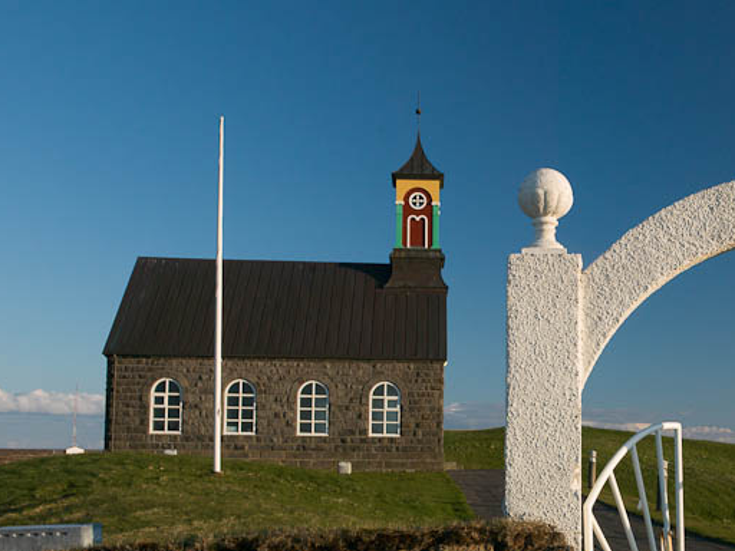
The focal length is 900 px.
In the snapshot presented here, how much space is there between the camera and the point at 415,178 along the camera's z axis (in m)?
29.5

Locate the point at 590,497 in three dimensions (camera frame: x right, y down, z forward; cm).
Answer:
(120, 120, 465)

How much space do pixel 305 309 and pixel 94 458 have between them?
9540mm

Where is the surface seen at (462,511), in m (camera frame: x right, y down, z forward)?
(1.72, 4.32, 16.08)

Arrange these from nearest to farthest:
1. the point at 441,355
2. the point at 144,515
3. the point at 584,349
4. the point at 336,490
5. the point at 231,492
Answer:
the point at 584,349, the point at 144,515, the point at 231,492, the point at 336,490, the point at 441,355

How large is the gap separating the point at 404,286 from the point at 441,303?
4.33 ft

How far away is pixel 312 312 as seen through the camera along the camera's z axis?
2695 cm

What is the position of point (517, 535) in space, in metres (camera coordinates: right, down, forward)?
(0.72, 1.27, 4.22)

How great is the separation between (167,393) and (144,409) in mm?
723

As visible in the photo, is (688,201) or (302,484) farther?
(302,484)

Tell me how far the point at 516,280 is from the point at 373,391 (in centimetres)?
2083

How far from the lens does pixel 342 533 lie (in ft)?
14.4

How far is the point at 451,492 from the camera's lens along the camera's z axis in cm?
1899

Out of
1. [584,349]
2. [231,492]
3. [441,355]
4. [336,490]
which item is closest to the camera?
[584,349]

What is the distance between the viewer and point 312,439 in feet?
83.4

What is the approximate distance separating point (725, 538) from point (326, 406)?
13.8 meters

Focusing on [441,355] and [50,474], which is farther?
[441,355]

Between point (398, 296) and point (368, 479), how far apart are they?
7.81m

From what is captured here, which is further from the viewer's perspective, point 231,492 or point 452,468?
point 452,468

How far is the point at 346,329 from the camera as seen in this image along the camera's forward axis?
86.2 ft

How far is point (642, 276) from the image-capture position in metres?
4.93

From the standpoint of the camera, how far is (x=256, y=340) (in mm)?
26232

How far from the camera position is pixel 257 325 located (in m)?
26.6
